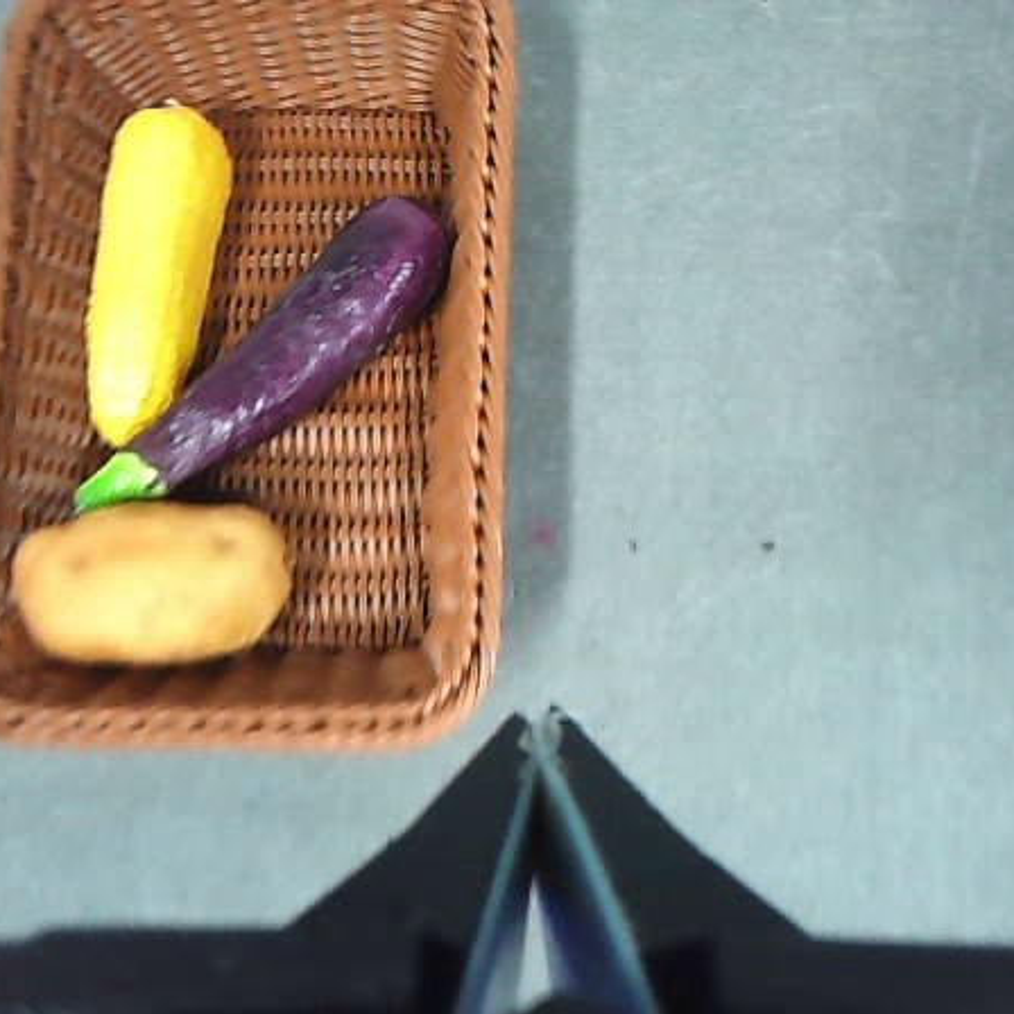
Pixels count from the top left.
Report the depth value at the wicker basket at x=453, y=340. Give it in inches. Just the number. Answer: 14.9
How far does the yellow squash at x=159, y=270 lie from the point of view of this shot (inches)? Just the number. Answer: 14.9
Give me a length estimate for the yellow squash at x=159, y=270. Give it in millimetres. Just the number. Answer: 130
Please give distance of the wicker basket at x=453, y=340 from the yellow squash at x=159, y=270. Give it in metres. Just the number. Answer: 0.111
